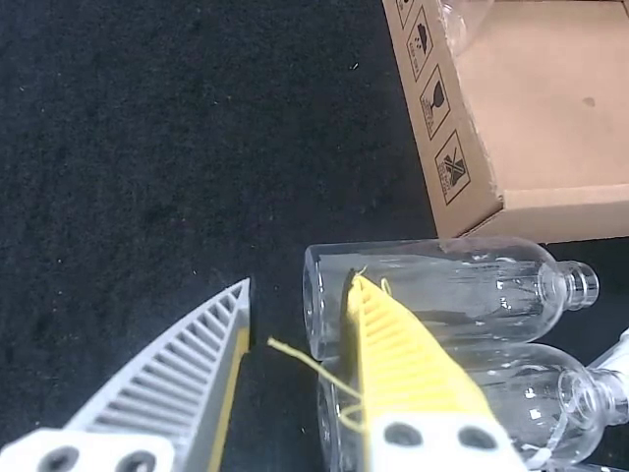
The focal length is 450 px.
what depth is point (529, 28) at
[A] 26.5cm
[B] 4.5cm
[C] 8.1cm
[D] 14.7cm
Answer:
[A]
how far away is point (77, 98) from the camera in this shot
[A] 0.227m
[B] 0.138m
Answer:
[A]
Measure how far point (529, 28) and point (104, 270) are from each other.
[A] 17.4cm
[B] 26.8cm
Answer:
[B]
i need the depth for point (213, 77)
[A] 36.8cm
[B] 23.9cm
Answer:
[B]
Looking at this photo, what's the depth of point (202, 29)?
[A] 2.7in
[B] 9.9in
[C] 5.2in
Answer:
[B]
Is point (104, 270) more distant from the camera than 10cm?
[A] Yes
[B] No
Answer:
[A]
